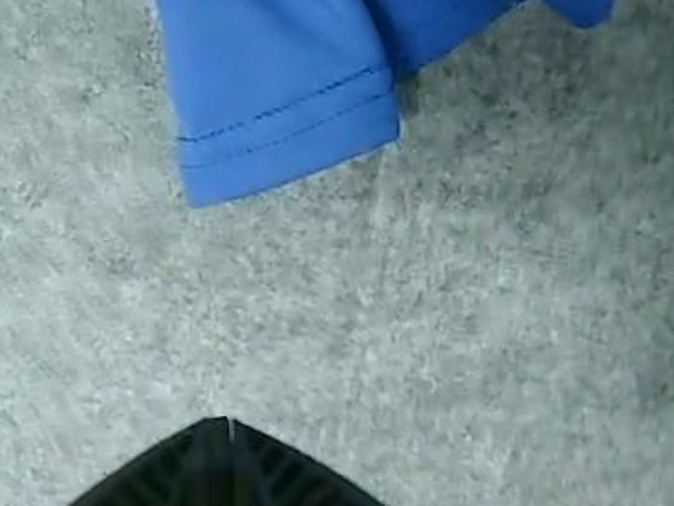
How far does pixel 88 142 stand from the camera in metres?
0.217

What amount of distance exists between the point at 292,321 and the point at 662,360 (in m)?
0.100

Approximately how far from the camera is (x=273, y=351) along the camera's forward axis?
226 millimetres

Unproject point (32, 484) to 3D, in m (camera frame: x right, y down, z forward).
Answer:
(-0.089, 0.068, 0.234)

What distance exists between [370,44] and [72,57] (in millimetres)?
79

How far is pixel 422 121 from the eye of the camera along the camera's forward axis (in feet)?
0.709

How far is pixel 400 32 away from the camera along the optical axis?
201 millimetres

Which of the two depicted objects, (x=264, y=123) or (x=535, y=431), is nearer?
(x=264, y=123)

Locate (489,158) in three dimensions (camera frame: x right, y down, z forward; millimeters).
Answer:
(39, -24, 218)

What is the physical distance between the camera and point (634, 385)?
0.751 feet

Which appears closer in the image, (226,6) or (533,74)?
(226,6)

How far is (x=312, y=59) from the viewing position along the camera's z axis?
0.636ft

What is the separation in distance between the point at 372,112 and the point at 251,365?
0.253ft

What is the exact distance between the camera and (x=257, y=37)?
7.52 inches

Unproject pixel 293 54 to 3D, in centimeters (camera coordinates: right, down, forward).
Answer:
(-1.0, -4.6, 19.3)

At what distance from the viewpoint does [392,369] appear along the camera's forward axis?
22.7 centimetres

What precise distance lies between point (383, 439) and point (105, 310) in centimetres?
8.6

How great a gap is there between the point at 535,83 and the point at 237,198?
0.080 metres

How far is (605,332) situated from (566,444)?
33mm

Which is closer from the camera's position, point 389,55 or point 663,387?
point 389,55

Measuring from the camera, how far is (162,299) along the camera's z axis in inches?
8.81
